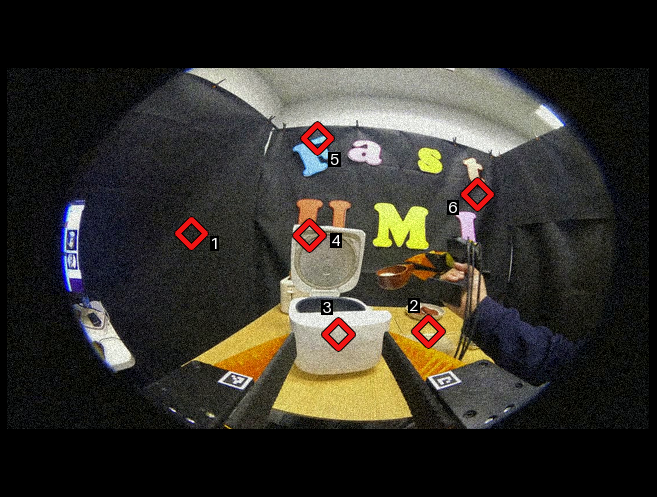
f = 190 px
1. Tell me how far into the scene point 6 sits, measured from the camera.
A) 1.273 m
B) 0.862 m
B
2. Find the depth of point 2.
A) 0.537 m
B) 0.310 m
A
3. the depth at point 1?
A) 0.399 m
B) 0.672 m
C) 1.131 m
B
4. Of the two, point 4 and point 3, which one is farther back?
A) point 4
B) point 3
A
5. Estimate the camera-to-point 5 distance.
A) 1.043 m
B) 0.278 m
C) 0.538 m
A
